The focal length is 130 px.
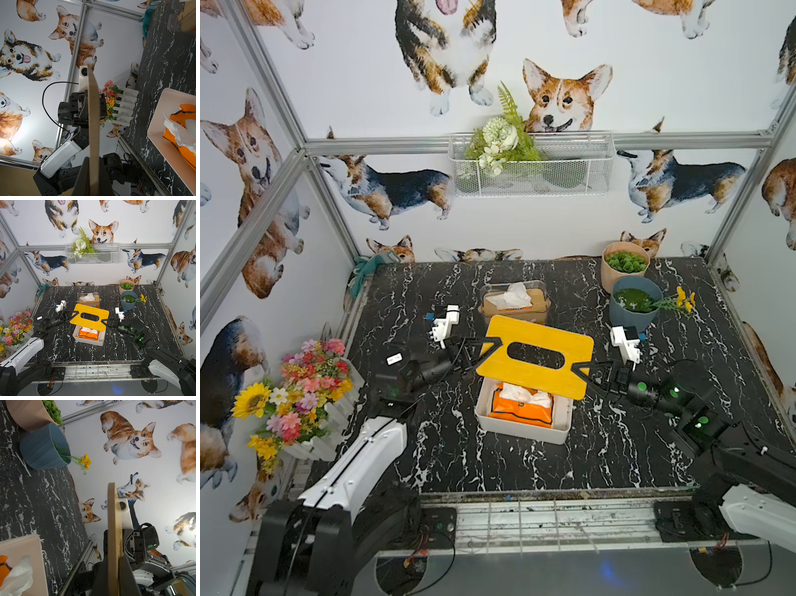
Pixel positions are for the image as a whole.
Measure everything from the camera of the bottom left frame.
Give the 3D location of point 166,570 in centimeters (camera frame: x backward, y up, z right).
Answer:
(-50.9, -28.4, 28.9)

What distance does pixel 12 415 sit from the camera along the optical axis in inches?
17.00

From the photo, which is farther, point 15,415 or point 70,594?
point 70,594

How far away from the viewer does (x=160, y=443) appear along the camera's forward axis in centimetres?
70.3

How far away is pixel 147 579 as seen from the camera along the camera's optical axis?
0.55m

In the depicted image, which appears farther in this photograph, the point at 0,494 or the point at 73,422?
the point at 73,422

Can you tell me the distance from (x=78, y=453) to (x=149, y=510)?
546 millimetres

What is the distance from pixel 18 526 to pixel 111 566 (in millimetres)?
356

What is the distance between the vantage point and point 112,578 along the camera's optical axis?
0.07 meters

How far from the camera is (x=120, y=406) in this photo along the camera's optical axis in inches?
28.76

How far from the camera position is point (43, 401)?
429mm

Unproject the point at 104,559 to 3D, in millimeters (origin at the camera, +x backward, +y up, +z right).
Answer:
(-90, -40, 5)

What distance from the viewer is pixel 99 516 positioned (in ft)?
2.65

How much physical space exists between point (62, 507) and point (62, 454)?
0.716 feet

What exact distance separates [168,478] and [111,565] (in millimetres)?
777

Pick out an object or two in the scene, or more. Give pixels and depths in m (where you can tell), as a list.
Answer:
- box (34, 547): 0.274 m
- lid (113, 518)

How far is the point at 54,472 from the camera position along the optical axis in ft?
1.99

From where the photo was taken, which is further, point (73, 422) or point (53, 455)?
point (73, 422)
